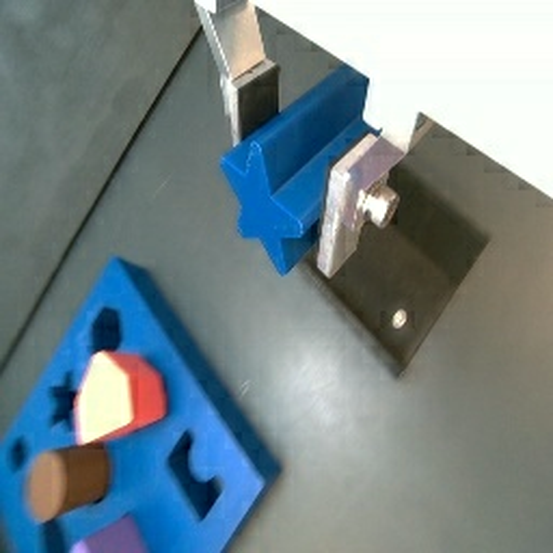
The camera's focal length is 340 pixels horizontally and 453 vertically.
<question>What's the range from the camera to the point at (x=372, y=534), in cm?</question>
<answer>27.8 cm.</answer>
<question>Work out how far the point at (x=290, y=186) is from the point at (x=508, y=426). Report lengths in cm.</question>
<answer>24.6 cm.</answer>
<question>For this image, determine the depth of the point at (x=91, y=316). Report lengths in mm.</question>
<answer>347 mm.</answer>
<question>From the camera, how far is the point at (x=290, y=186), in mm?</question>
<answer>128 mm.</answer>
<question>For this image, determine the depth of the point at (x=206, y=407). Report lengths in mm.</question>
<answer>289 mm.</answer>
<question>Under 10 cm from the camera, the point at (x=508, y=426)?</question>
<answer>No.</answer>
